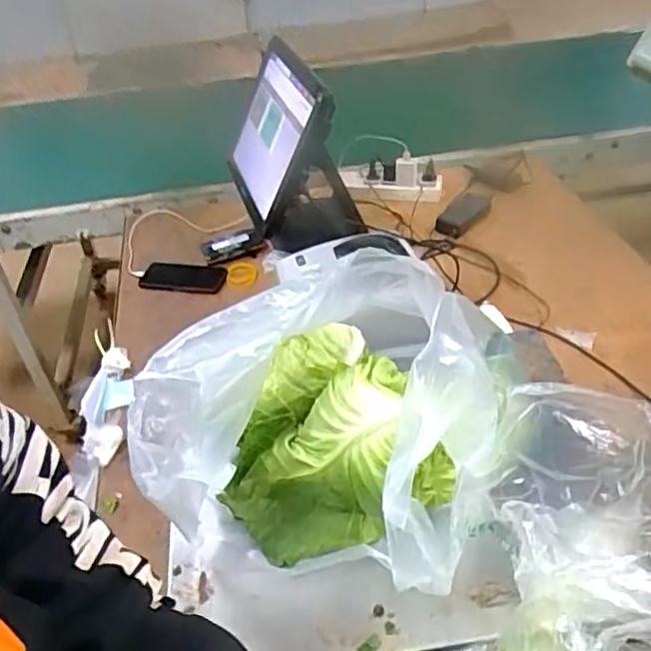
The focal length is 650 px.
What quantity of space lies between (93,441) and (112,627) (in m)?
0.51

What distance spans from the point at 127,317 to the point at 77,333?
0.89 meters

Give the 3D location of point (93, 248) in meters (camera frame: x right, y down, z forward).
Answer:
(-0.805, -0.268, 2.238)

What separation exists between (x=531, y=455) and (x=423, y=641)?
19.5 cm

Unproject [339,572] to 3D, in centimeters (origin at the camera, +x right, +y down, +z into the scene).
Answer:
(1.4, 23.6, 61.7)

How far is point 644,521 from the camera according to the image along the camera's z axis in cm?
45.9

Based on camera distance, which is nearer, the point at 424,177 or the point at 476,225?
the point at 476,225

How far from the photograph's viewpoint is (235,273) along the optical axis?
1.23 meters

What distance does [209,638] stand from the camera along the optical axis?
443 mm

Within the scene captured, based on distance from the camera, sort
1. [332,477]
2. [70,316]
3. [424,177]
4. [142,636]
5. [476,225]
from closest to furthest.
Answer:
[142,636], [332,477], [476,225], [424,177], [70,316]

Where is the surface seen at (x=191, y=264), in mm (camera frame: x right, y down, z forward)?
(-260, -119, 1249)

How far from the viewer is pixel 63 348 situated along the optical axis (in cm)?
198.5

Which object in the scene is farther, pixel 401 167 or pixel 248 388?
pixel 401 167

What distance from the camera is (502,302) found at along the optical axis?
111.5 cm

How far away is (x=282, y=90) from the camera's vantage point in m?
1.11

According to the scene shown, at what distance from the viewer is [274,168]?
3.686 feet

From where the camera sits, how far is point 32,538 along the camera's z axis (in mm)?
433

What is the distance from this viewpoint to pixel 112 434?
903mm

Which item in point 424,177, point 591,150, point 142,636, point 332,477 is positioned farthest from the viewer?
point 591,150

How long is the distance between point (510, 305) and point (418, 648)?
665 millimetres

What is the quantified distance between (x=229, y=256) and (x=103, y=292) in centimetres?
125.5

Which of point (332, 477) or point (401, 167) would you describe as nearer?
point (332, 477)

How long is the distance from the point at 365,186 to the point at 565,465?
3.185ft
